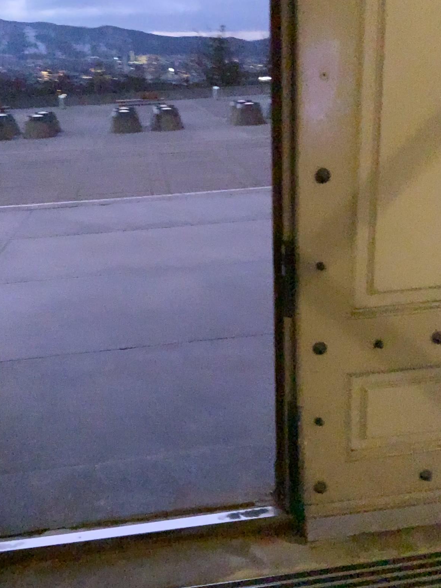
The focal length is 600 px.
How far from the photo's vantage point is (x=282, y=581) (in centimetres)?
190

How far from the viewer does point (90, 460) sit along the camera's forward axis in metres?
2.44

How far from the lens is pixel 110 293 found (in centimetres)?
427

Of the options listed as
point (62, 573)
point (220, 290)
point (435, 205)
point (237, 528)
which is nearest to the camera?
point (435, 205)

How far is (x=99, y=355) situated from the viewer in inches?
133

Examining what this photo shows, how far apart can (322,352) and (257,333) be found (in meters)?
1.69

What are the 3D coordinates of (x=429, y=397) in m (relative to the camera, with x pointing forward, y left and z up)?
(1.97, -0.68, -0.34)

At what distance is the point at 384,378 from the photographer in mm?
1910

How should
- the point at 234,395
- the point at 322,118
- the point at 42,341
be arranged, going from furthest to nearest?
the point at 42,341, the point at 234,395, the point at 322,118

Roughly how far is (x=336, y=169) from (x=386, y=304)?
0.45 metres

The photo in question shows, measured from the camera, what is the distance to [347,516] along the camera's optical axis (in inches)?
80.5

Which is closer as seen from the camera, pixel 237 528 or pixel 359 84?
pixel 359 84

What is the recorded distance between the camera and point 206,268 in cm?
464

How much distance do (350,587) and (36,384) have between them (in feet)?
6.06

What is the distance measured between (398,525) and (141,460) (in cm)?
99

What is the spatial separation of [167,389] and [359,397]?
127 centimetres

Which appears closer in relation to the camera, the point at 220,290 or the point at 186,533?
the point at 186,533

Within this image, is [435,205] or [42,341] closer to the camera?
[435,205]

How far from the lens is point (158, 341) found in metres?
3.50

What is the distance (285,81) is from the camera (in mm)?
1607

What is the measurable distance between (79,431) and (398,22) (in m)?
2.03

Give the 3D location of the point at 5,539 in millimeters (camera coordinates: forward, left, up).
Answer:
(2013, 714, -815)

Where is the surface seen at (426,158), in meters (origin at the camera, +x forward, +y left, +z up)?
(1.67, -0.58, 0.38)
